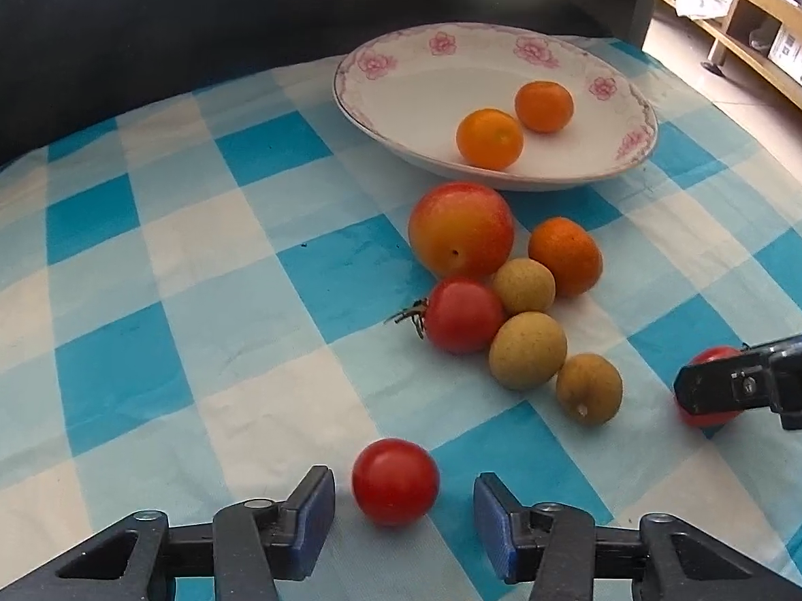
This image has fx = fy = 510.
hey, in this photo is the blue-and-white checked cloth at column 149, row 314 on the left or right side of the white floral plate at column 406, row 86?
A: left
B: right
A
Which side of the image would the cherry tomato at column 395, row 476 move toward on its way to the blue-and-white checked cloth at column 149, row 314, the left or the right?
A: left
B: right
A
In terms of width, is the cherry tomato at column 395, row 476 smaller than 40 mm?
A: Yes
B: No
A
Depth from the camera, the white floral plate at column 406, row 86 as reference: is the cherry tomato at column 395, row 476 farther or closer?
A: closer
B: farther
A
